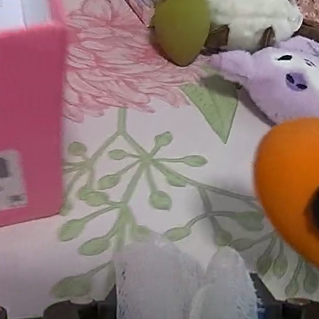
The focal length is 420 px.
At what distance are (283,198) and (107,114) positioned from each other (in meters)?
0.147

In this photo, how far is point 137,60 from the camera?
0.998ft

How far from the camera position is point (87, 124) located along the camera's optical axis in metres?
0.255

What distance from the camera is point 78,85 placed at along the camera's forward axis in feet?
0.910

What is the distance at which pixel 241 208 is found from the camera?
0.231 metres

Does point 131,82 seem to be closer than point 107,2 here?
Yes

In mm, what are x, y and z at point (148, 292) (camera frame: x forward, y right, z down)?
(119, -3, 39)

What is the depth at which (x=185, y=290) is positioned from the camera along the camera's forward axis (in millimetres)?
121

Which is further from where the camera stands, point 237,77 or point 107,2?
point 107,2

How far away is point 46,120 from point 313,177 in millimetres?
100

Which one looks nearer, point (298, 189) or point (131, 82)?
point (298, 189)

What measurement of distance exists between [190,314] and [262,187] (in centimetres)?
6.0

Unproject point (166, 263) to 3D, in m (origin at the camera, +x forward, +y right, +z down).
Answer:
(0.128, 0.002, 0.032)

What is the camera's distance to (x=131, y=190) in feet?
0.750

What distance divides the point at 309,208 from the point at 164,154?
12.1 centimetres

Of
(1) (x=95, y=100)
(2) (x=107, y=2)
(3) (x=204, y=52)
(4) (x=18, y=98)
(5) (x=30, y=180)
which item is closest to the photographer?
(4) (x=18, y=98)

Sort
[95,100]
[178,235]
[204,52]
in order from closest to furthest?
[178,235]
[95,100]
[204,52]

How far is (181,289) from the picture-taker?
0.397ft

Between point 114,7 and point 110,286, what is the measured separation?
0.252 meters

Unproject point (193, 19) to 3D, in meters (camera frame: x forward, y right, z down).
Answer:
(0.288, 0.023, -0.100)

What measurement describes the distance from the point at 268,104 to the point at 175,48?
8.1 cm

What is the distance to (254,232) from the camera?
0.722 ft

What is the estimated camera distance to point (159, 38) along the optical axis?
11.83 inches
